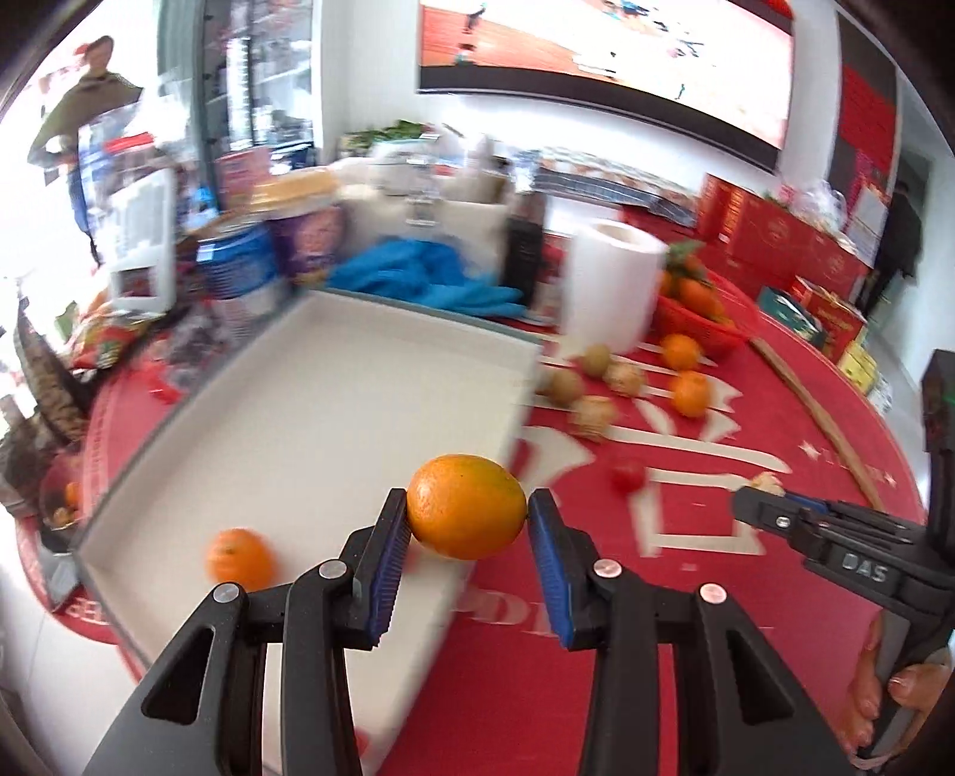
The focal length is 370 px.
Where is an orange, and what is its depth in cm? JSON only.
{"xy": [465, 505], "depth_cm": 10.4}
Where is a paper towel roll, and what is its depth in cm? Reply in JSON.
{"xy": [615, 262], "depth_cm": 24.2}
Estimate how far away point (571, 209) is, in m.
1.36
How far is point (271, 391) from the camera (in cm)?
24.3
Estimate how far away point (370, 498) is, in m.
0.19
